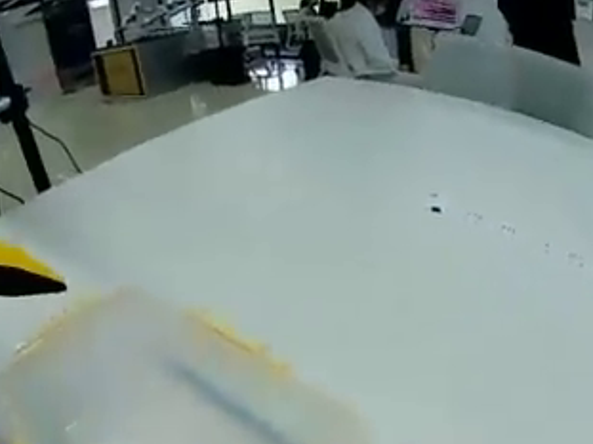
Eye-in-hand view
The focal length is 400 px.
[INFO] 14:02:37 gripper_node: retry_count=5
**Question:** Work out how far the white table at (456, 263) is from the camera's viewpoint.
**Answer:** Close to 34.3 cm.

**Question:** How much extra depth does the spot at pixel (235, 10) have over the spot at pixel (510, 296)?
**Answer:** by 476.6 cm

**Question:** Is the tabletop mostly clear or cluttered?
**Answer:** It is mostly clear.

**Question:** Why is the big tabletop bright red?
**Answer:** The tabletop isn't red; it's white.

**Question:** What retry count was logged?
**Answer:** 5 retries

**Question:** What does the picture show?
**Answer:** A large white tabletop with a few small dark marks on it, a blurry translucent shape with yellowish edges in the foreground, and chairs and other furniture in the background.

